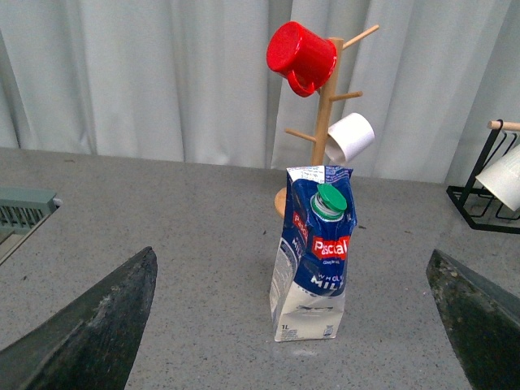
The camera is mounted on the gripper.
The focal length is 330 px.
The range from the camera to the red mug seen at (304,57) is 40.8 cm.
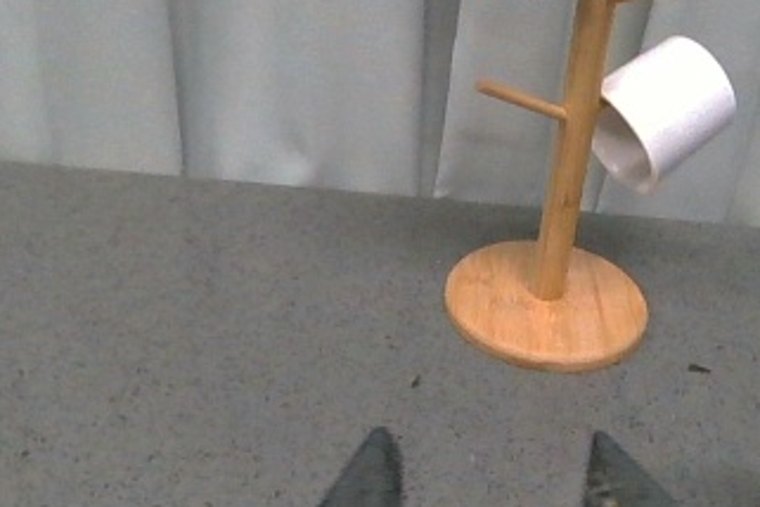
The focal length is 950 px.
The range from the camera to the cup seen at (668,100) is 52.6 cm.
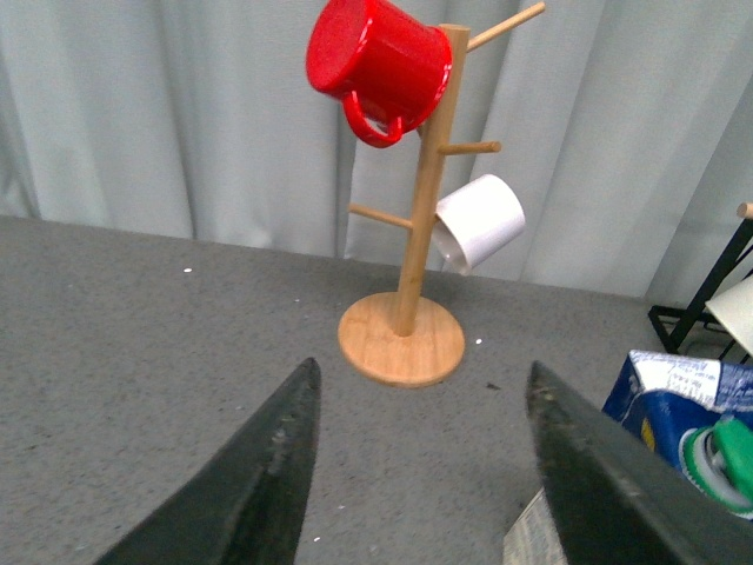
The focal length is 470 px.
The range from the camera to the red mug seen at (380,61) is 27.5 cm.
